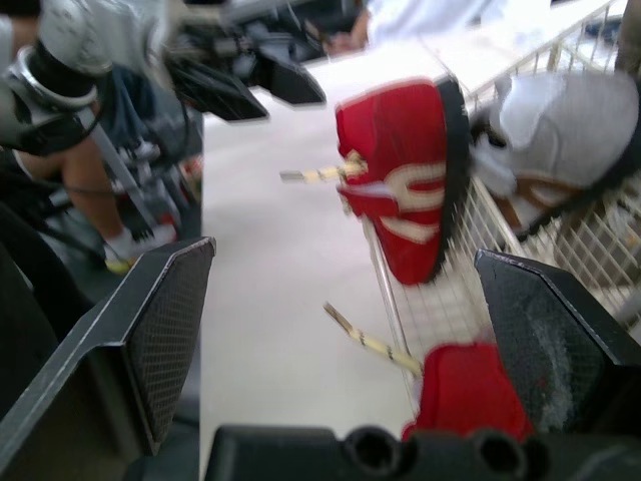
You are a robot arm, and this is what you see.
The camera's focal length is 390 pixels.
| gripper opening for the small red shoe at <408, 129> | 0.073 metres |
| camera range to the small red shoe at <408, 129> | 0.210 metres |
